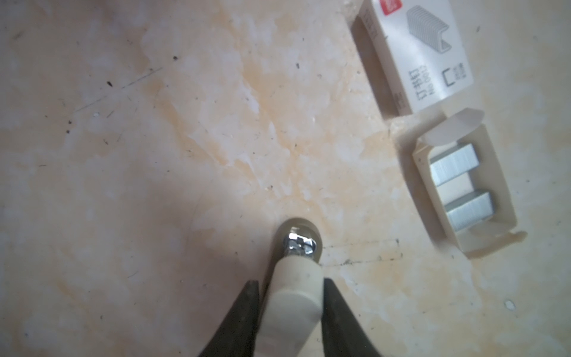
Question: If the image is split into two equal columns numbered 0 and 1 from the right, which holds the staples, column 1 or column 0?
Answer: Column 0.

Question: Does moving the staples to the image centre require increasing its x-coordinate?
Answer: No.

